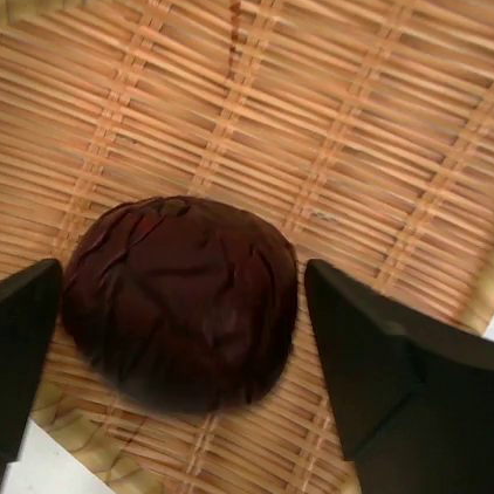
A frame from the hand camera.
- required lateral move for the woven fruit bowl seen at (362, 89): Right.
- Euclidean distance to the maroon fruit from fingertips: 3.0 cm.
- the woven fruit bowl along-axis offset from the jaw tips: 5.0 cm.
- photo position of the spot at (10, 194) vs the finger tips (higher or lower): Higher.
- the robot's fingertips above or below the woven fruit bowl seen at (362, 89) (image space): Below.
